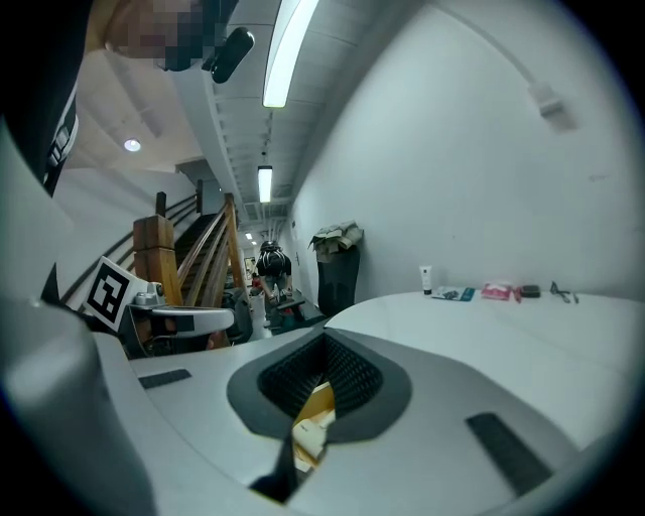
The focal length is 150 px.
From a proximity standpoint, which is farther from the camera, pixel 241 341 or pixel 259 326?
pixel 259 326

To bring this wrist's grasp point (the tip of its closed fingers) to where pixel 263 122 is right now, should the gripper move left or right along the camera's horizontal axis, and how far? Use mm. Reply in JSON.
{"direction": "left", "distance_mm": 663}

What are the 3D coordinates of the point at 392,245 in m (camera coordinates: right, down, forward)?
(0.412, -0.061, 0.855)

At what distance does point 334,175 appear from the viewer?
1.366m

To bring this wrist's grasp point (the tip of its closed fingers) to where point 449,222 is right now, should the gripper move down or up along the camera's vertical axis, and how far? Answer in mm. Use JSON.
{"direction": "up", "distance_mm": 192}

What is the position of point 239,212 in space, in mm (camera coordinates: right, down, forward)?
(-2017, -1053, 3354)

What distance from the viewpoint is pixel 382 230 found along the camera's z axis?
914mm

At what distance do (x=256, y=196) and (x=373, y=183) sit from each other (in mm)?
2964

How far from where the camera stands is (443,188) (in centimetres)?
51.1

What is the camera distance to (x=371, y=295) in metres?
1.122

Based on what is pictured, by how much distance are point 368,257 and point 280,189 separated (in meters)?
2.800

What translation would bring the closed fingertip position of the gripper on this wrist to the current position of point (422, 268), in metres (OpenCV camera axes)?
(0.409, -0.001, 0.443)

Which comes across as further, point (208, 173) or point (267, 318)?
point (208, 173)

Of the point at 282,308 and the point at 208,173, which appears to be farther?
the point at 208,173

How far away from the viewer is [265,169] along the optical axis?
180.9 cm

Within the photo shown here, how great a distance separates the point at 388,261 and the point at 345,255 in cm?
29.4

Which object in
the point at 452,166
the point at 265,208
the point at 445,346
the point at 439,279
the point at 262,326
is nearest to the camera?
the point at 445,346

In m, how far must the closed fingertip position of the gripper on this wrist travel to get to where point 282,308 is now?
1.189

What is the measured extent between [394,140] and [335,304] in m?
1.152

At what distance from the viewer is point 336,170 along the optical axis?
4.294 feet

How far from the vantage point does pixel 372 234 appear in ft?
3.331

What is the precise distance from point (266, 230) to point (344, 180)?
12.256 feet

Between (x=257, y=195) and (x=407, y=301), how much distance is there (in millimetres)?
3473

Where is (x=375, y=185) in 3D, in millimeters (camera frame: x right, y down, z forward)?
(336, -446, 899)

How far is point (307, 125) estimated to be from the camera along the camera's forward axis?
4.990 ft

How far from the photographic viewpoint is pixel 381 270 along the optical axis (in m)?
0.981

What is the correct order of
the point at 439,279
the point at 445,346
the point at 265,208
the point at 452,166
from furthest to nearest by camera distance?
the point at 265,208, the point at 439,279, the point at 452,166, the point at 445,346
